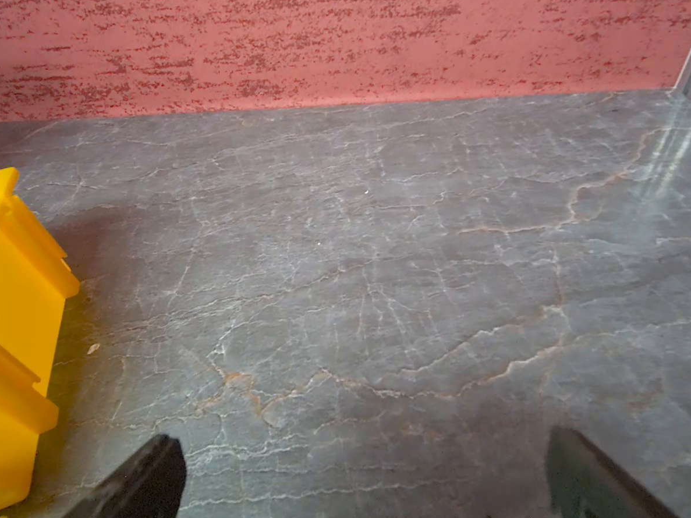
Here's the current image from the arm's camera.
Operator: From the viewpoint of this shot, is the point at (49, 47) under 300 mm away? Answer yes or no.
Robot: no
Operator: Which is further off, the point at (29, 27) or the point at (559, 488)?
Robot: point at (29, 27)
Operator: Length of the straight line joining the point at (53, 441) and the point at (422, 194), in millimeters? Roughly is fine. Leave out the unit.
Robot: 265
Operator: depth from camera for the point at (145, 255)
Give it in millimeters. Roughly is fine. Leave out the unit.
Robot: 296
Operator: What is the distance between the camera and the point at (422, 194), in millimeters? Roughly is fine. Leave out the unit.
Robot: 305
